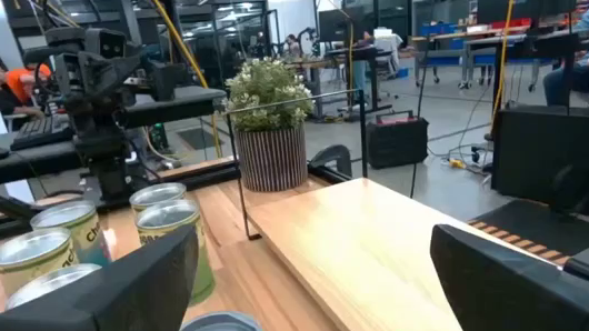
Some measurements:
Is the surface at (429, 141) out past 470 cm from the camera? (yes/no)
no
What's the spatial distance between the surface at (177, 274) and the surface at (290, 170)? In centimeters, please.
58 cm
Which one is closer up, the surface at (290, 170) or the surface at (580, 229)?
the surface at (290, 170)
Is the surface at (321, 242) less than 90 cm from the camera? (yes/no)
yes
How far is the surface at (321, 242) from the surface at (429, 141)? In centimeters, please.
328 cm
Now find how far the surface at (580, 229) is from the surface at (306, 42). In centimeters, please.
323 cm
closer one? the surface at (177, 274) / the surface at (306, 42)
the surface at (177, 274)
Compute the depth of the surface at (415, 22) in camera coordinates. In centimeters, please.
464 cm
